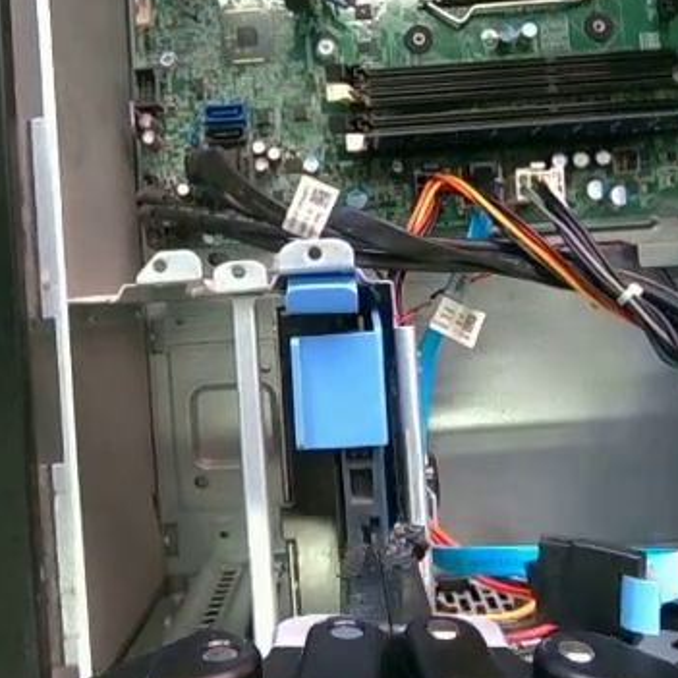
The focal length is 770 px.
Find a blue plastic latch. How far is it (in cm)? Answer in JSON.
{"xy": [339, 366], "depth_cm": 17.5}
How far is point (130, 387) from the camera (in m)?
0.297
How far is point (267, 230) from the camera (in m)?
0.258
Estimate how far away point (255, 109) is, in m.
0.318
